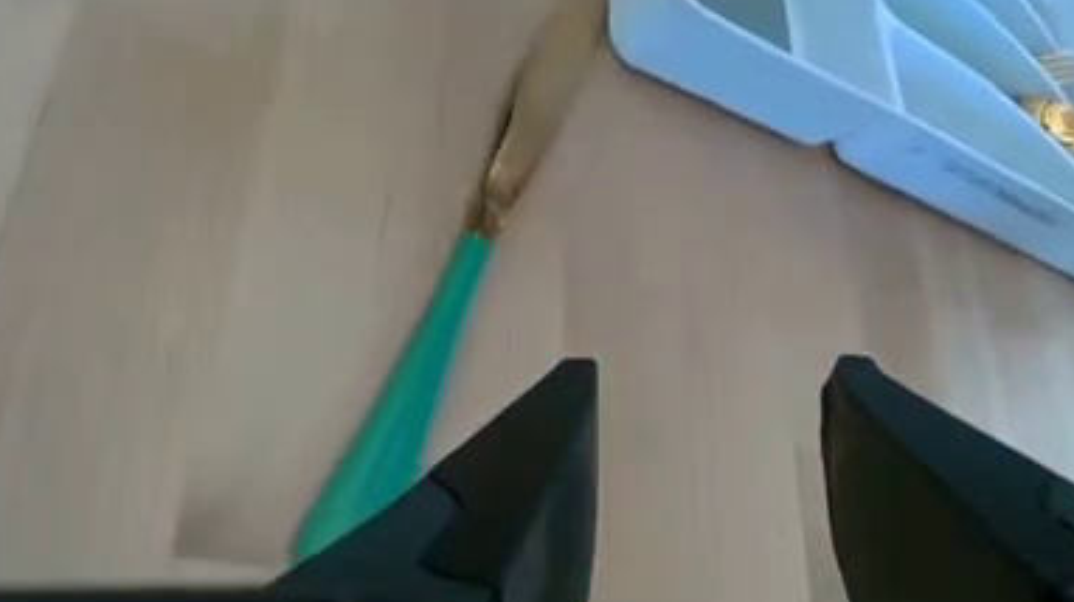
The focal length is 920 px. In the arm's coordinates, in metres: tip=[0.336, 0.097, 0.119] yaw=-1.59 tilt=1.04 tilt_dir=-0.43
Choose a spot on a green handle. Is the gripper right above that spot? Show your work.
Green handle: at (375, 474)
Where the gripper would land: (332, 593)
Offset right in the picture ≈ 0.004 m
Offset up in the picture ≈ 0.029 m
Picture right, in the arm's axes = (cos(yaw), sin(yaw)) = (cos(-1.59), sin(-1.59)) = (-0.019, -1.000)
Picture up, in the arm's axes = (-sin(yaw), cos(yaw)) = (1.000, -0.019)
Move = offset right × picture right + offset up × picture up = 0.004 × (-0.019, -1.000) + 0.029 × (1.000, -0.019) = (0.029, -0.005) m
Goal = tip + move = (0.336, 0.097) + (0.029, -0.005) = (0.365, 0.092) m
Distance to move = √(0.029² + (-0.005)²) = 0.029 m
Lined up (within 0.02 m)? 0.029 ≥ 0.02, so no
